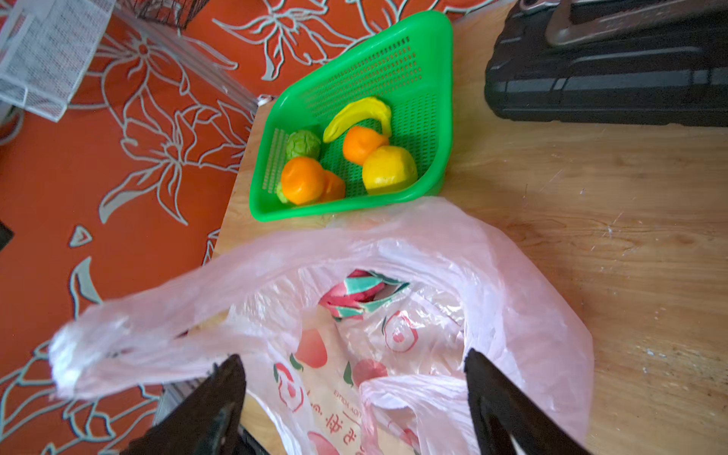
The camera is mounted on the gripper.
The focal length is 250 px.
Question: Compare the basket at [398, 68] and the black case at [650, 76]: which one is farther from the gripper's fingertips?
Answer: the basket

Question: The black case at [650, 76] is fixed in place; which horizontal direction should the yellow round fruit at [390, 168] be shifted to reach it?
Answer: right

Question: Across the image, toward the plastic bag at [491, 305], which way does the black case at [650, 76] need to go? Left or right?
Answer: left

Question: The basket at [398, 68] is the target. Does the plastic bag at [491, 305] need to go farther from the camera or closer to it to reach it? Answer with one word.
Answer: farther

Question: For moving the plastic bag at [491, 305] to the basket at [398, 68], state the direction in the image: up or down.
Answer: up

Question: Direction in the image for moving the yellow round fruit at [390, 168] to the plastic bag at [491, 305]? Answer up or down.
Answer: down

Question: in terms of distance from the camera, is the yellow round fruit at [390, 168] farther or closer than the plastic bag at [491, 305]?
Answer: farther

